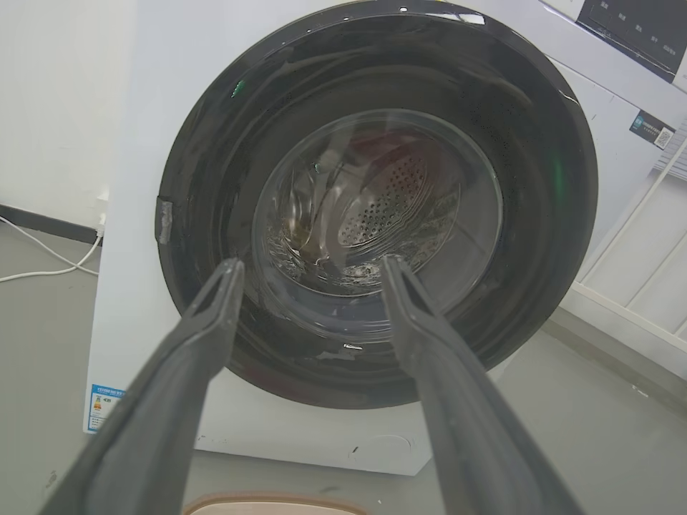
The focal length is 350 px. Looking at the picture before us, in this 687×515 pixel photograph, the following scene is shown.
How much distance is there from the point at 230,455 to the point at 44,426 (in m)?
0.306

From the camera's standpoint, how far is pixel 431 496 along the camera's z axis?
0.680 meters

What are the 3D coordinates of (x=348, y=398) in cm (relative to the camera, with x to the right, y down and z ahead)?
(0.6, 20.4, 51.8)

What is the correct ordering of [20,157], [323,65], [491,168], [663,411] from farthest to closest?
[663,411], [20,157], [491,168], [323,65]

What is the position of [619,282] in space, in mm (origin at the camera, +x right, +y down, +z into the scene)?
(1227, 109, 1617)

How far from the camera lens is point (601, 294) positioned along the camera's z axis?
166.1cm

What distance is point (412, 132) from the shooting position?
1.325ft

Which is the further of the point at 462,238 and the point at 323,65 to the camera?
the point at 462,238

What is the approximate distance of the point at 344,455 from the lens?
64.4 cm

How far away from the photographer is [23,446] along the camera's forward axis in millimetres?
488

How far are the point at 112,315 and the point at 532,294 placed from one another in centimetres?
54.4

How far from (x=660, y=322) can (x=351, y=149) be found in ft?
5.933

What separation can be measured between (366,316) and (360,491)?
1.194 ft

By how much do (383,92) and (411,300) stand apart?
32.2 cm

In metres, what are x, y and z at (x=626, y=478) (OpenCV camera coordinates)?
(0.752, 0.588, 0.955)

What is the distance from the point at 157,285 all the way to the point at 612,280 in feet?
6.168

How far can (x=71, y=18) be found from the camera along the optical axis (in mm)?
707

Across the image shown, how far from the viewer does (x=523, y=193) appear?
42.3cm

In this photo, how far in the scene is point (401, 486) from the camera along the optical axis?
690mm

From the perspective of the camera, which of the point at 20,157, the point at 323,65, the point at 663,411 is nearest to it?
the point at 323,65

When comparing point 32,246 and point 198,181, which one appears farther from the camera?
point 32,246

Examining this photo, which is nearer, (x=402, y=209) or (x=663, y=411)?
(x=402, y=209)

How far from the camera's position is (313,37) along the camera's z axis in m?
0.307
